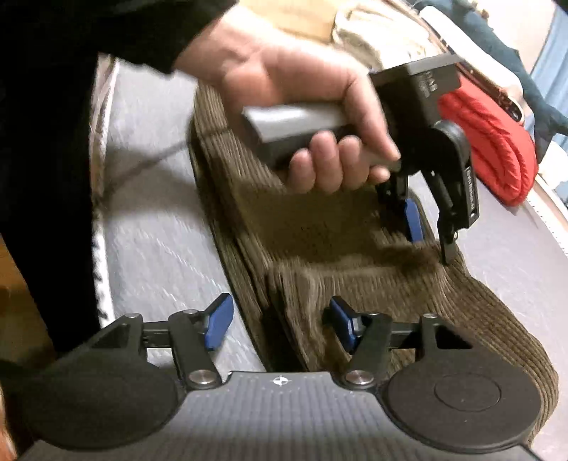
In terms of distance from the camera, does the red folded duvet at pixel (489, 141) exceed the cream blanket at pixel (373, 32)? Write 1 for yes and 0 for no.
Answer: 0
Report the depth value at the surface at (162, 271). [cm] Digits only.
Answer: 17.9
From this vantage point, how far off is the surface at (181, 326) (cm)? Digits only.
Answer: 8.4
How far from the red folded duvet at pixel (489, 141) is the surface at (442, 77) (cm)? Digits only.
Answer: 76.8
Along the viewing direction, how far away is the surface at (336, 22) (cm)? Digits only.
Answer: 106.1
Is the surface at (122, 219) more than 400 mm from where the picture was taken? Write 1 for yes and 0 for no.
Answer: 0
